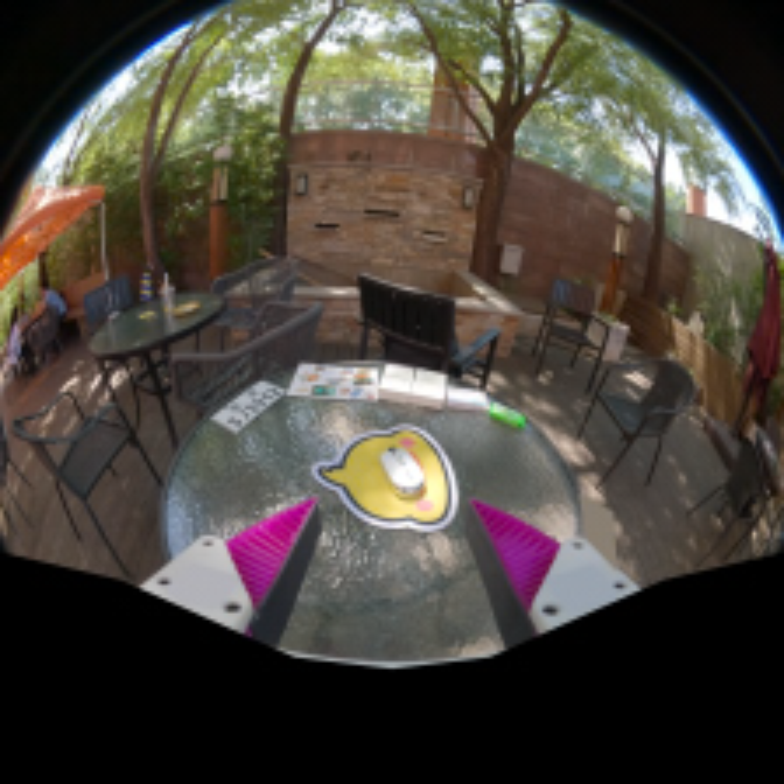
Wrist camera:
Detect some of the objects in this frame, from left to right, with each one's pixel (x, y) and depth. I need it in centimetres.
1. black metal chair: [204, 383]; 117.2 cm
2. white sign with letters: [260, 397]; 65.5 cm
3. black metal chair: [264, 281]; 232.7 cm
4. colorful printed paper: [309, 379]; 73.9 cm
5. yellow mouse pad: [355, 474]; 50.9 cm
6. round glass table: [369, 596]; 32.7 cm
7. open book: [400, 383]; 72.5 cm
8. white computer mouse: [400, 470]; 49.7 cm
9. black metal chair: [414, 327]; 122.5 cm
10. green object: [512, 418]; 66.8 cm
11. black metal chair: [579, 302]; 241.0 cm

